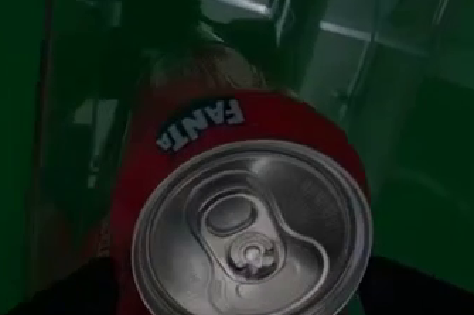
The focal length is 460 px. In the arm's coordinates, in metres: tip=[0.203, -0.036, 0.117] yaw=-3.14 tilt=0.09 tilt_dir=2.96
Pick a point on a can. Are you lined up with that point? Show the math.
Can: pixel (241, 221)
Going straight down, the gripper lands at: (235, 278)
Offset right in the picture ~ -0.001 m
Offset up in the picture ~ 0.019 m
Picture right, in the arm's axes = (cos(yaw), sin(yaw)) = (cos(-3.14), sin(-3.14)) = (-1.000, -0.002)
Picture up, in the arm's axes = (-sin(yaw), cos(yaw)) = (0.002, -1.000)
Move = offset right * picture right + offset up * picture up = -0.001 * (-1.000, -0.002) + 0.019 * (0.002, -1.000) = (0.001, -0.019) m
Goal = tip + move = (0.203, -0.036) + (0.001, -0.019) = (0.204, -0.055) m
Distance to move = sqrt(0.001**2 + (-0.019)**2) = 0.019 m
Lined up (within 0.02 m)? 0.019 < 0.02, so yes
